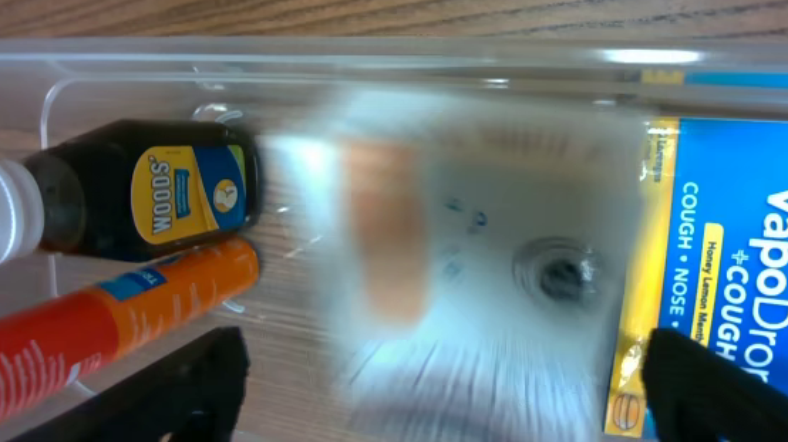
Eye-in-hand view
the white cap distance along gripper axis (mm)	37
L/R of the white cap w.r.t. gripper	left
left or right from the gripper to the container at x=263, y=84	left
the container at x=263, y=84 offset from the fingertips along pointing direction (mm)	143
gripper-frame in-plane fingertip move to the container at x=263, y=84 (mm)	left by 82 and up by 24
